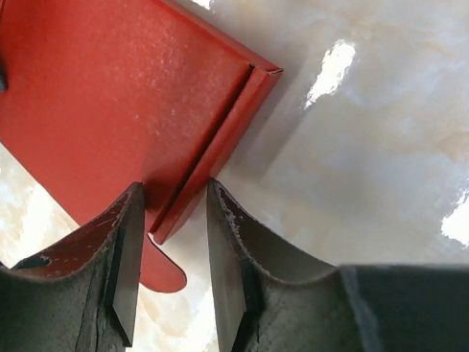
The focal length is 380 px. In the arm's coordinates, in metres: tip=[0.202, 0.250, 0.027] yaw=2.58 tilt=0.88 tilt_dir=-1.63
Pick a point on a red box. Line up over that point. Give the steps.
Red box: pixel (129, 91)
Spot straight below the gripper: (176, 189)
Error right in the picture ≈ -0.016 m
Error up in the picture ≈ 0.038 m
Picture right, in the arm's axes = (cos(yaw), sin(yaw)) = (cos(2.58), sin(2.58)) = (-0.846, 0.533)
Picture up, in the arm's axes = (-sin(yaw), cos(yaw)) = (-0.533, -0.846)
Move = error right · picture right + error up · picture up = -0.016 · (-0.846, 0.533) + 0.038 · (-0.533, -0.846) = (-0.007, -0.041) m
Goal = tip + move = (0.202, 0.250) + (-0.007, -0.041) = (0.195, 0.209) m
Length of the move = √((-0.007)² + (-0.041)²) = 0.042 m
Lined up already (within 0.02 m)? 0.042 ≥ 0.02, so no
